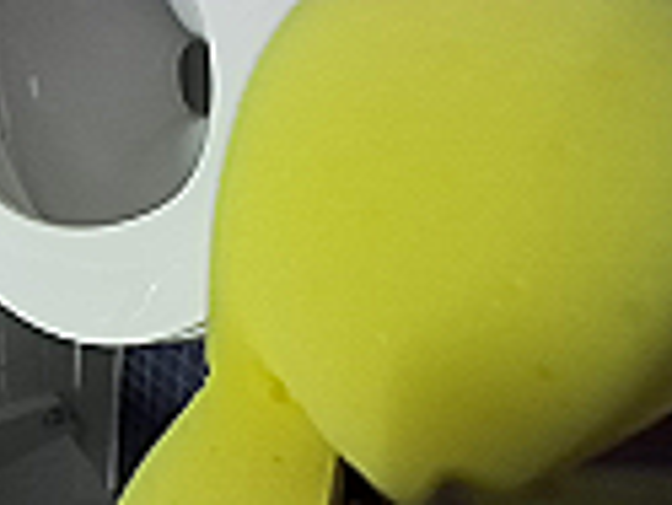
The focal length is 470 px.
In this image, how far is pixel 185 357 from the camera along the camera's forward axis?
0.971 meters

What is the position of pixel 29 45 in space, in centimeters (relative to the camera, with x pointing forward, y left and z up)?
(40.6, 27.7, 18.8)

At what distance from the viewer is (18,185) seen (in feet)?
1.296

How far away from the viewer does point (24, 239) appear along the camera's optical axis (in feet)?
1.173

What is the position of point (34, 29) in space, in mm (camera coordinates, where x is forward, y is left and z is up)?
(406, 272, 202)

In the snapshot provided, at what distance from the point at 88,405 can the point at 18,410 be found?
18.8 cm

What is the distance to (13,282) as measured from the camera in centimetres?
36.3

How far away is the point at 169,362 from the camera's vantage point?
1007mm

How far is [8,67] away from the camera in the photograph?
15.66 inches

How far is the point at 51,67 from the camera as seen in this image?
1.389 feet

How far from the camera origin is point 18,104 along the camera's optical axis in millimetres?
408

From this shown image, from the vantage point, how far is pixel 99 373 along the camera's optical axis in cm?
107.9

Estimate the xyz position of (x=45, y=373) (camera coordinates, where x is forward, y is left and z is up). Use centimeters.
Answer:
(95.6, 62.0, -25.9)
